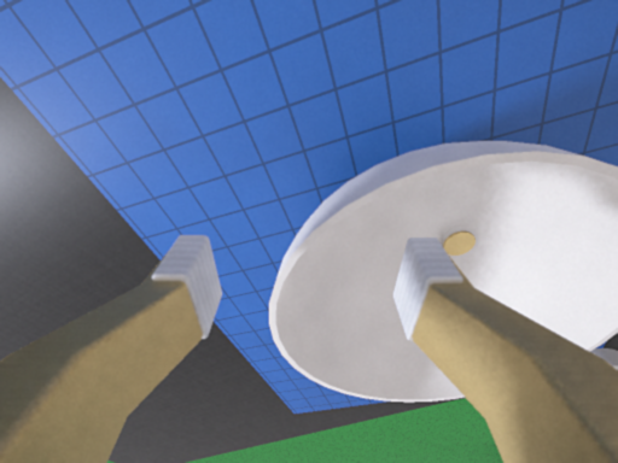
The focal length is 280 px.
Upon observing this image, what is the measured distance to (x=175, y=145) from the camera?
0.486ft

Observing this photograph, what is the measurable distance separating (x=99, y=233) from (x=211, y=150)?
0.337 ft

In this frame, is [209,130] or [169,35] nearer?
[169,35]

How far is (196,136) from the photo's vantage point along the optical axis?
145mm

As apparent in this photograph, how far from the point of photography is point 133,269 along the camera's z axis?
20.4cm

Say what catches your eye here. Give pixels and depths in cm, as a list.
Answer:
- coin [459,242]: 17.6 cm
- bowl [512,258]: 16.9 cm

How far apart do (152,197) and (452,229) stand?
18.4 centimetres

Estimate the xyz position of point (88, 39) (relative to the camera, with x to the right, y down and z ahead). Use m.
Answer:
(-0.095, -0.083, 0.120)

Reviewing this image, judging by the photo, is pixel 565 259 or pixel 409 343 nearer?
pixel 565 259

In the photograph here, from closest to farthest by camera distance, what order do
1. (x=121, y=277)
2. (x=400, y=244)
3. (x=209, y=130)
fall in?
(x=209, y=130) → (x=400, y=244) → (x=121, y=277)

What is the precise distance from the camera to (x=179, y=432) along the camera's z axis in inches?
15.63

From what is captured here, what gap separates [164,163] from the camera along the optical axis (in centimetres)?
15.4

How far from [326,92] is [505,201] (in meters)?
0.11

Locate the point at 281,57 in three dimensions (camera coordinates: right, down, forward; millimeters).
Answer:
(-12, -77, 124)

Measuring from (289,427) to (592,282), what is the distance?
0.39m

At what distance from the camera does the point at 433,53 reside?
0.12 meters

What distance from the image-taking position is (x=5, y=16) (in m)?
0.12

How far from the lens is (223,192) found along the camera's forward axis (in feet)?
0.54
